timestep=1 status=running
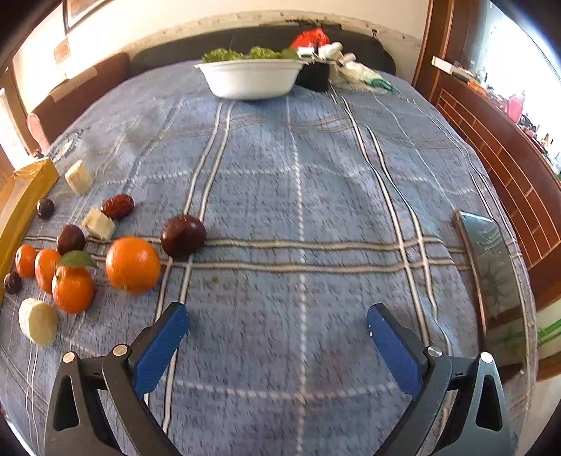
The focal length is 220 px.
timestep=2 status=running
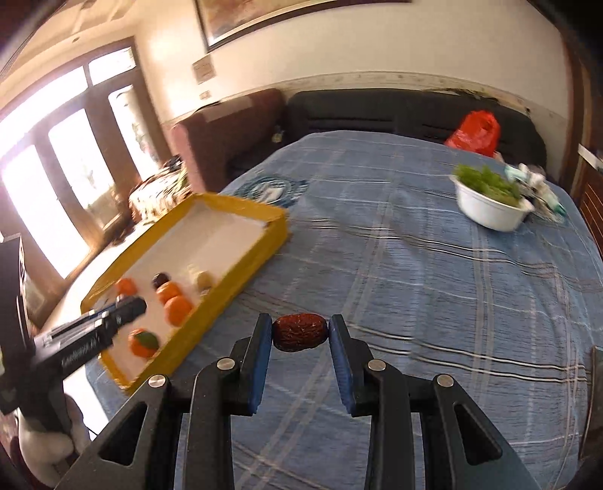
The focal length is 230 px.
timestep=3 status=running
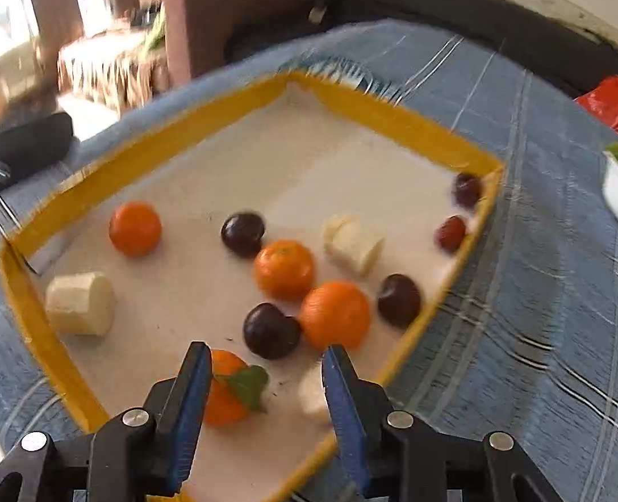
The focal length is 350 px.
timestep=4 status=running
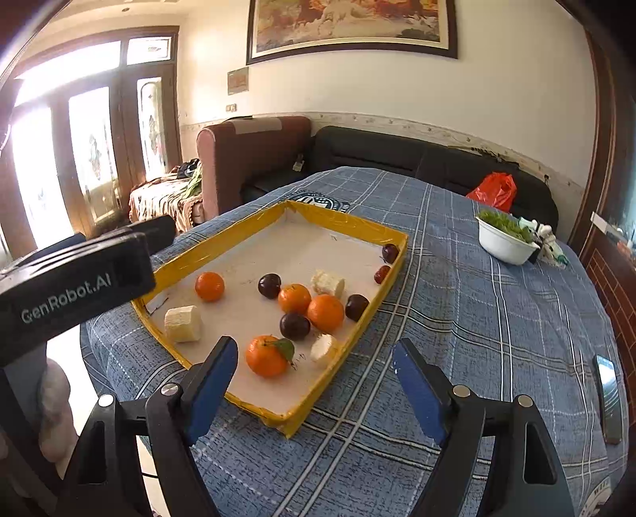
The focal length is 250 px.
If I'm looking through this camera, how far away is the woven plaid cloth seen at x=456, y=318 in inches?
10.4 in.
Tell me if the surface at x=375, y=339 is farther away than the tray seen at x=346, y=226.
Nope.
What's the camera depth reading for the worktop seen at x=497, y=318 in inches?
10.4 in.
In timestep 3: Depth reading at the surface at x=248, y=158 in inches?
11.3 in.
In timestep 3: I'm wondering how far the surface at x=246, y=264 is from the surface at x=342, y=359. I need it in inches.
5.1 in.
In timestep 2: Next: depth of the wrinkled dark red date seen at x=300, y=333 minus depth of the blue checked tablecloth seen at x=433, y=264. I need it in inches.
-5.5 in.
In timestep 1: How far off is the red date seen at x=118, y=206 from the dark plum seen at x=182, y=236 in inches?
3.1 in.
